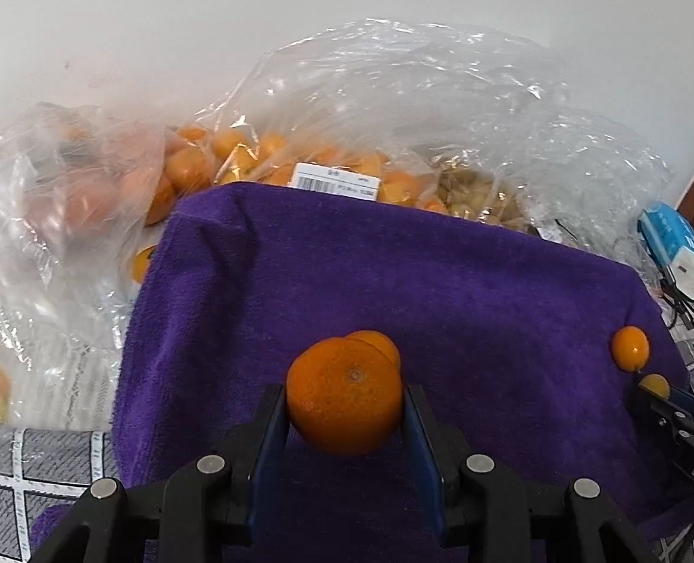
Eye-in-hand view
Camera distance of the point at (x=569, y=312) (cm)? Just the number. 23.6
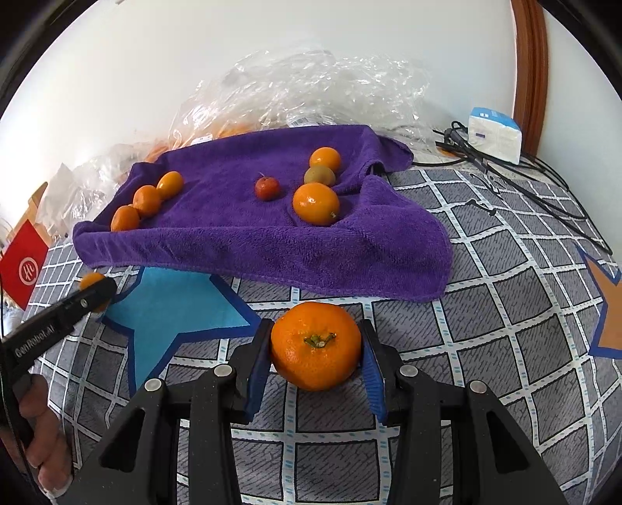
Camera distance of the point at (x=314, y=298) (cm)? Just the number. 14.4
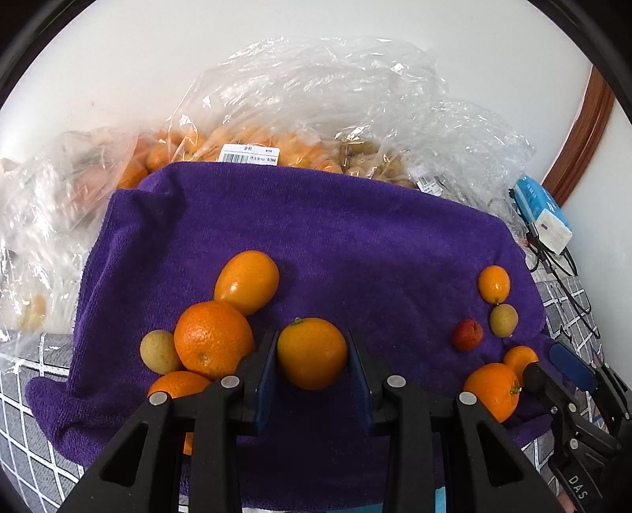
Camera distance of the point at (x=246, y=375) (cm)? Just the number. 8.0
